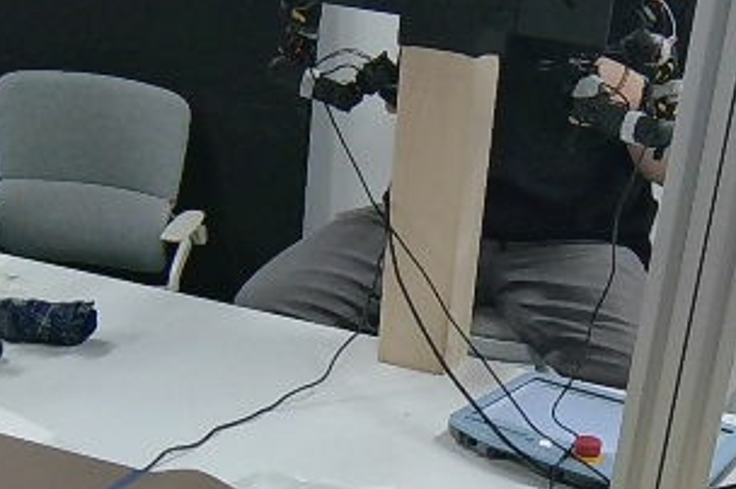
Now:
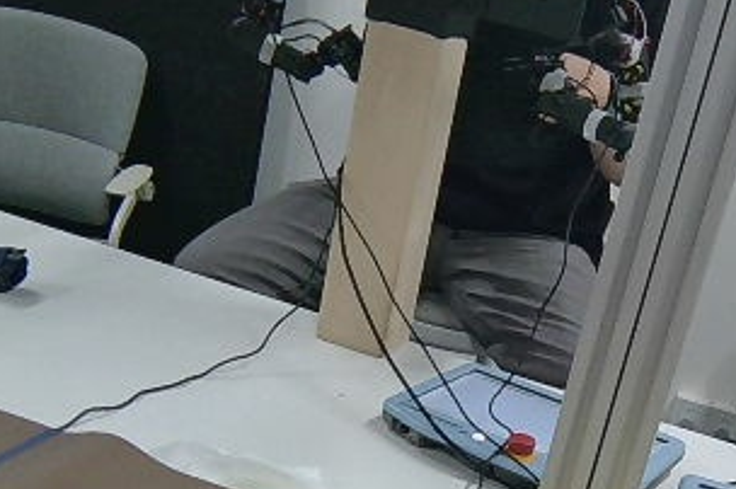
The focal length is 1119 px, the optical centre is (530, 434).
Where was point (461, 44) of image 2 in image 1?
[494, 61]
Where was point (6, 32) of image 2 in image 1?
[53, 95]
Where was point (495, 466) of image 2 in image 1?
[564, 470]
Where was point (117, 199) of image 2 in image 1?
[173, 246]
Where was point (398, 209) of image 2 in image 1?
[446, 228]
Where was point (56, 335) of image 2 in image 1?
[131, 381]
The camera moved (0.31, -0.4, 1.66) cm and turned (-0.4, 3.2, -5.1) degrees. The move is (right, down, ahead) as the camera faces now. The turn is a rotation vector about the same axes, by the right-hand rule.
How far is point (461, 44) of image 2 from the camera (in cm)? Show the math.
In image 1: (494, 61)
Lens distortion: small
Corrected for the turn = (494, 61) rotated by (0.4, -3.2, 5.1) degrees = (465, 47)
Shift in x = 465 - 461 = 4 px, too small to triangulate
Estimated depth ≈ 131.7 cm
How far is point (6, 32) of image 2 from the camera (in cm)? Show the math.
In image 1: (53, 95)
Lens distortion: small
Corrected for the turn = (53, 95) rotated by (0.4, -3.2, 5.1) degrees = (10, 33)
Shift in x = 10 - 6 = 4 px, too small to triangulate
Estimated depth ≈ 243.6 cm
